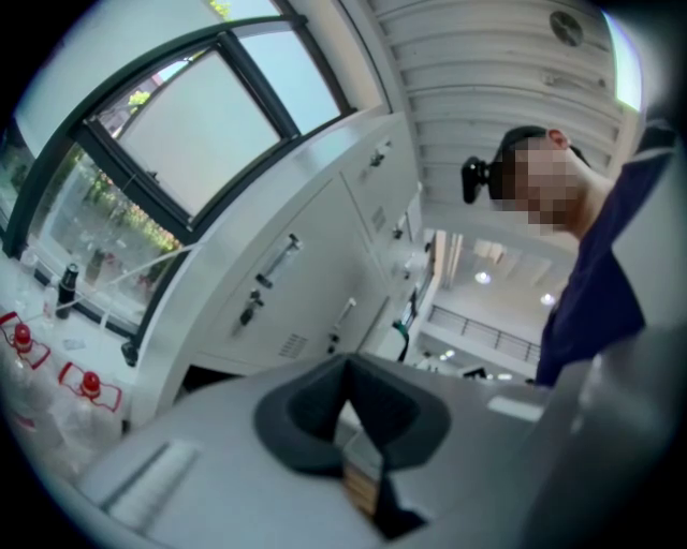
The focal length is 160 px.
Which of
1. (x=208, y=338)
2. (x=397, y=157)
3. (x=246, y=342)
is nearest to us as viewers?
(x=208, y=338)

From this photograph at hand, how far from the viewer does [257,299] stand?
0.793 feet

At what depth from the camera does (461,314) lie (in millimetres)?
4911

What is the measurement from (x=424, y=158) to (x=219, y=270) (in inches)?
74.99

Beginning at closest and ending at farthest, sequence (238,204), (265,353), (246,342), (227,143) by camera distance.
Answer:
(246,342)
(265,353)
(238,204)
(227,143)

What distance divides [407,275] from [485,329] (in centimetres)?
613.9

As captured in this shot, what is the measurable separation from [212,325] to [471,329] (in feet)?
22.121

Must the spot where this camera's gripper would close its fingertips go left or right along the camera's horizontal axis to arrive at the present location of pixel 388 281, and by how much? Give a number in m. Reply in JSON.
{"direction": "right", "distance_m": 0.179}

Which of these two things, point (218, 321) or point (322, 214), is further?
point (322, 214)

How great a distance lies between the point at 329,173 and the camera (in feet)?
0.983

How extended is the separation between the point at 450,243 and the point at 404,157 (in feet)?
15.354

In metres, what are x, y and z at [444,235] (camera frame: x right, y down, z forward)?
(2.750, -1.078, 3.953)

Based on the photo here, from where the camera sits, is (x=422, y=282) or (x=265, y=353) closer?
(x=265, y=353)

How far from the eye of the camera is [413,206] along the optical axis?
676 millimetres

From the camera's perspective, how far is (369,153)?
0.368m

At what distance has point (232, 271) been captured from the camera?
222 mm

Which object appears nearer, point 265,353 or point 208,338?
point 208,338

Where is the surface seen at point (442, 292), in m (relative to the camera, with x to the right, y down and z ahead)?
(3.718, 0.666, 5.555)

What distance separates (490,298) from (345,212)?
264.16 inches

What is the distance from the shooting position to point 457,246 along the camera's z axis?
4.092 meters

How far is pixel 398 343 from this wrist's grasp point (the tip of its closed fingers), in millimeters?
1118

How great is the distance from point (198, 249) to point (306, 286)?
0.528 metres

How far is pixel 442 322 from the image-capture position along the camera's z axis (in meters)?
5.222

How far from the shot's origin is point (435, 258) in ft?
16.279

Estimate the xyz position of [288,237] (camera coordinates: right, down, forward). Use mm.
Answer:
(-101, -67, 279)

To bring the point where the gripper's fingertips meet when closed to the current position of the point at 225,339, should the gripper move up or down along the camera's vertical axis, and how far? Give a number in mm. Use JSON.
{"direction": "down", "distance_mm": 60}

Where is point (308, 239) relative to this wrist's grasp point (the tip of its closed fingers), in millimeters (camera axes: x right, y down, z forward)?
(-79, -123, 205)
